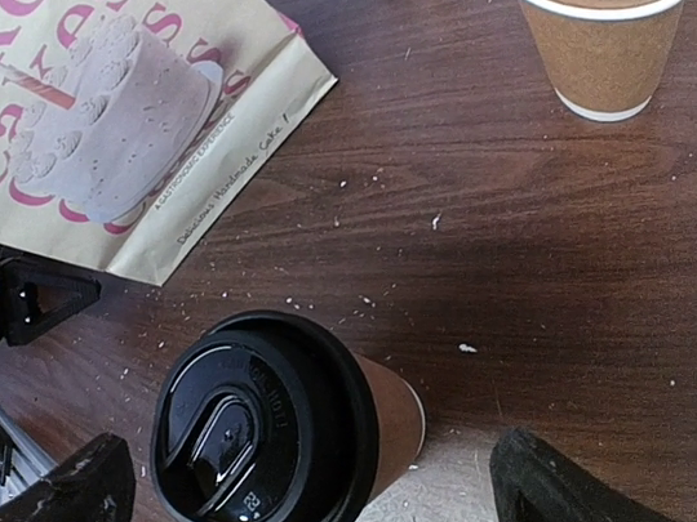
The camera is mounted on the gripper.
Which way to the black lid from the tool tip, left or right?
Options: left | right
left
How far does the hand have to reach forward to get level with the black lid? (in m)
0.021m
